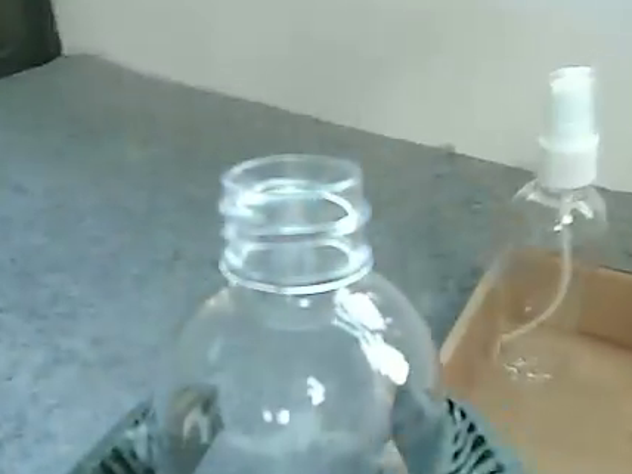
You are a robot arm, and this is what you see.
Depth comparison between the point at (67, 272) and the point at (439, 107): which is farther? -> The point at (439, 107).
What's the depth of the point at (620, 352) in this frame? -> Approximately 322 mm.
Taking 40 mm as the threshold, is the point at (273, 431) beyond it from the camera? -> Yes.
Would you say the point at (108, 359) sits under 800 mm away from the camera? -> Yes.
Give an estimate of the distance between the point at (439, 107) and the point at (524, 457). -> Approximately 299 mm.
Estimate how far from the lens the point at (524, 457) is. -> Approximately 275 mm.
